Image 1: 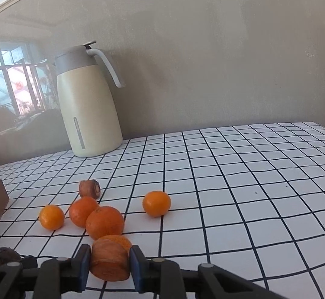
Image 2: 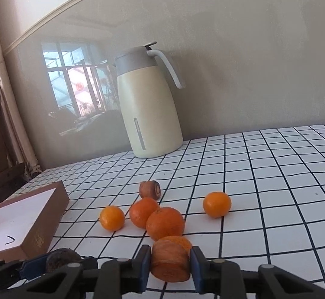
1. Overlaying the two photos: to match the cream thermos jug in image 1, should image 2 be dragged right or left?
left
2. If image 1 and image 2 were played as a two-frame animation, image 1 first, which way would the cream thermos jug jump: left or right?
right
